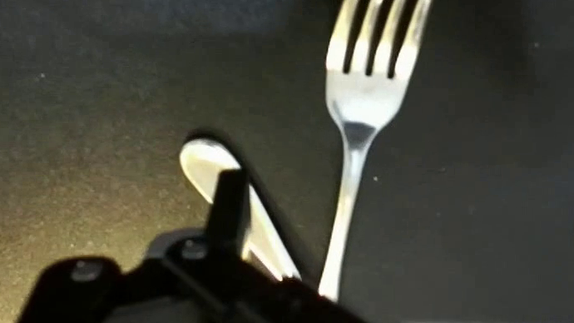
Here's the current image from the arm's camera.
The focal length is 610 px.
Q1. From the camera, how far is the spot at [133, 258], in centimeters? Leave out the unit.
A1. 22.3

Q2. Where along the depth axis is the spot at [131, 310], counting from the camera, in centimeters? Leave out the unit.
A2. 11.2

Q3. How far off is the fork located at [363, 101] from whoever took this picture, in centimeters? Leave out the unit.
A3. 18.2

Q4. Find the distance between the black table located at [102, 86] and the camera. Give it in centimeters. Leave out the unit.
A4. 18.4

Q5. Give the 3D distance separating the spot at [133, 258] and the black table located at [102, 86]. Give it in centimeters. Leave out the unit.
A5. 7.0

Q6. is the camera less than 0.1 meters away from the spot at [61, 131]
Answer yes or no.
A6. No.

